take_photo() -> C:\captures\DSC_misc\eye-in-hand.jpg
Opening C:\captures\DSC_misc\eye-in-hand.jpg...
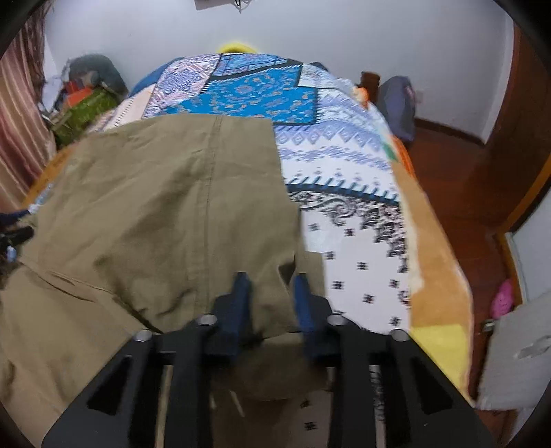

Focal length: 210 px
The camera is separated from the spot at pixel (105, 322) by 94 mm.
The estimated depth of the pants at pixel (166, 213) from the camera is 134 mm.
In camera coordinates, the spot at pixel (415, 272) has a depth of 136 mm.
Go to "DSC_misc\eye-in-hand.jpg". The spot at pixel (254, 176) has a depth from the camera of 168 mm.
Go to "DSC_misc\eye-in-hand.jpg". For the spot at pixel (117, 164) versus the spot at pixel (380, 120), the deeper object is the spot at pixel (380, 120).
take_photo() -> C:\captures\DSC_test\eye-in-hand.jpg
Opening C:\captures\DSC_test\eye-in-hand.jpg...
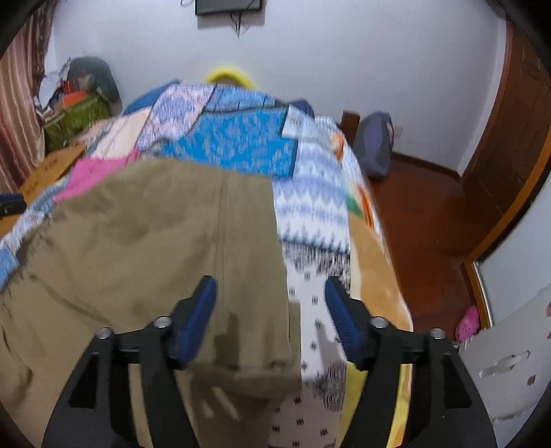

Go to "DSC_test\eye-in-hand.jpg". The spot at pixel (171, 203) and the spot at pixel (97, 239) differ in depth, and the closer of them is the spot at pixel (97, 239).
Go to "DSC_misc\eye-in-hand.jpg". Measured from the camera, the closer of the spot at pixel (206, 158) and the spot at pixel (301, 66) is the spot at pixel (206, 158).
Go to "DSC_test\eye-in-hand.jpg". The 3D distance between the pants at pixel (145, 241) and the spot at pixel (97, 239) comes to 59 mm.
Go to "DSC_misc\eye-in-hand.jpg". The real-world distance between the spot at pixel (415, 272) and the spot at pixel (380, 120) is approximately 318 mm.
